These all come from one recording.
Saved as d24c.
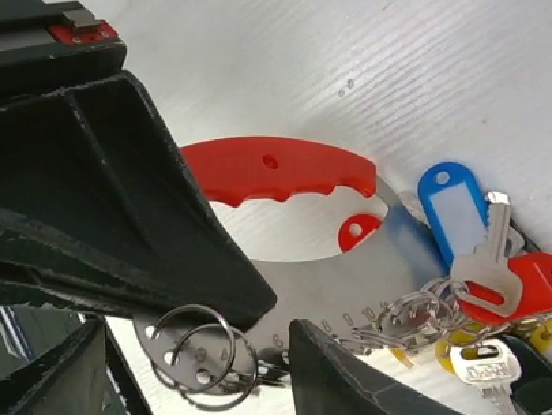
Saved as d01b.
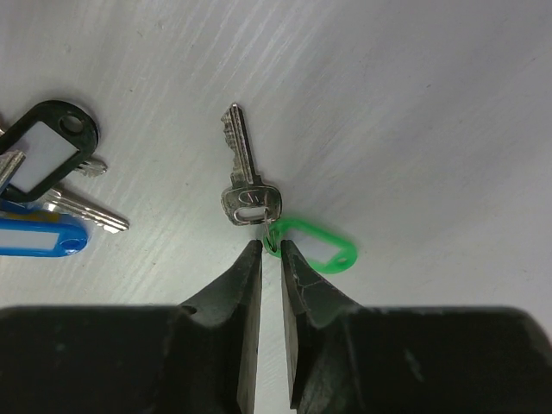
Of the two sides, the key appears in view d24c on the right.
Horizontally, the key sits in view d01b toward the left.
